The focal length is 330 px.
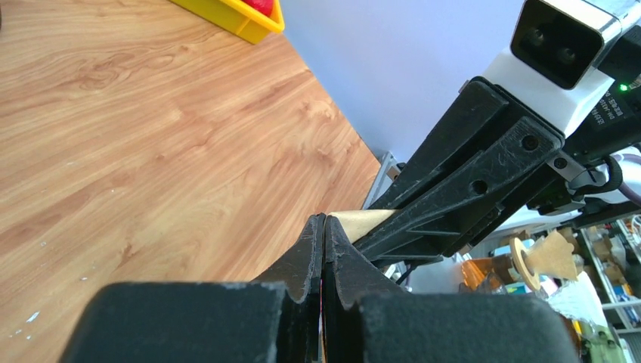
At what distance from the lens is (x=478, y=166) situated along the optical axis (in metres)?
0.172

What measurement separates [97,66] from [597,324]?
3.197 feet

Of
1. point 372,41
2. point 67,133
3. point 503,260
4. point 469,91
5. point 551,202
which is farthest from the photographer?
point 503,260

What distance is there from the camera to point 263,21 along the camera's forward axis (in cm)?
50.6

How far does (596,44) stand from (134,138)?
0.379 m

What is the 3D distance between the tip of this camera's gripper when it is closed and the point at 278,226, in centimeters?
29.9

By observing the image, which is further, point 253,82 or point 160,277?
point 253,82

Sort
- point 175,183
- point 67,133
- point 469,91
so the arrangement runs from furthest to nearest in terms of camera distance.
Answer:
1. point 175,183
2. point 67,133
3. point 469,91

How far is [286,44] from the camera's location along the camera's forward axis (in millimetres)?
653

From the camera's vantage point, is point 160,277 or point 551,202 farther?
point 160,277

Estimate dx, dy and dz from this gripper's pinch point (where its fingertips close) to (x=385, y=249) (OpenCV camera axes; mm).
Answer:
(34, 19, 33)

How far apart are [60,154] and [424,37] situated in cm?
61.1

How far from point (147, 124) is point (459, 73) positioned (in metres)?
0.566

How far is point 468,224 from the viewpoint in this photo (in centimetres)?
19.3

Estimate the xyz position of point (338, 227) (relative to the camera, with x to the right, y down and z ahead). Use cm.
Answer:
(0.4, 1.6, 12.5)

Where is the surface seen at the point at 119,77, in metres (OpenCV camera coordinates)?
(-0.228, -0.118, 0.357)

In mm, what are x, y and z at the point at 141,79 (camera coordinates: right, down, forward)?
(-215, -122, 376)

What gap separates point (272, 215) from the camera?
440mm

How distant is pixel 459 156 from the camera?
18.1 cm

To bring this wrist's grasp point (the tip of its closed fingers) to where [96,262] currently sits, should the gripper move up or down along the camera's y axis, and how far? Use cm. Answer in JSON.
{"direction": "down", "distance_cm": 4.8}

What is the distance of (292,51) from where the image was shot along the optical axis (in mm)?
654

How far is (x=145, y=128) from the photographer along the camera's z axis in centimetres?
35.6

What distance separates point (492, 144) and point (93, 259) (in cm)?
31.5

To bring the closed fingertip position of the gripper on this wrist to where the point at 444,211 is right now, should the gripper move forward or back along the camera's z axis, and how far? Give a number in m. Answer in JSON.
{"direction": "forward", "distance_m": 0.022}

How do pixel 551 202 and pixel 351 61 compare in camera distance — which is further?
pixel 351 61

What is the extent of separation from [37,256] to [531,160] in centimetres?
34.2

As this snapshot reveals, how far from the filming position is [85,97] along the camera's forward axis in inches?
12.70
